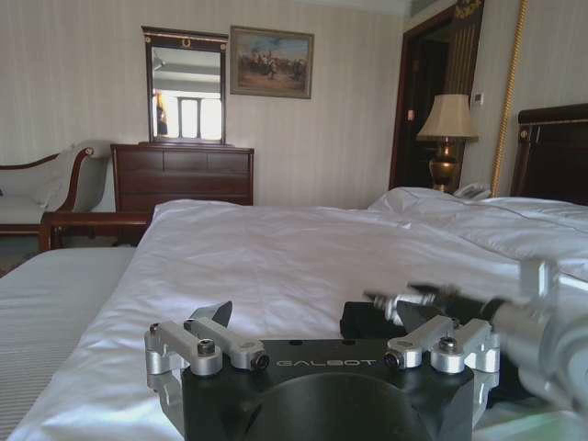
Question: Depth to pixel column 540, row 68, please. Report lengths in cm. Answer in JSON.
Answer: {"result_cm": 217}

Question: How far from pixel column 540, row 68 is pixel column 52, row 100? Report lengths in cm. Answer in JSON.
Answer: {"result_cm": 369}

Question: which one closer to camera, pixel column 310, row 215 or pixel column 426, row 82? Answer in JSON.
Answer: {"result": "pixel column 310, row 215"}

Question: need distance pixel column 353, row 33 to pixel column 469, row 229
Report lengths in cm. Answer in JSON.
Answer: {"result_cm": 301}

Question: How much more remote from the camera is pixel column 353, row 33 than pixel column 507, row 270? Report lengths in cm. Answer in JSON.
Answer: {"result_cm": 264}

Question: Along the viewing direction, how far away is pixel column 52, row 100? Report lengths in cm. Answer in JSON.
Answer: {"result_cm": 311}

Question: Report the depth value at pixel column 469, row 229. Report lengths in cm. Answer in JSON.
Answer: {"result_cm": 127}

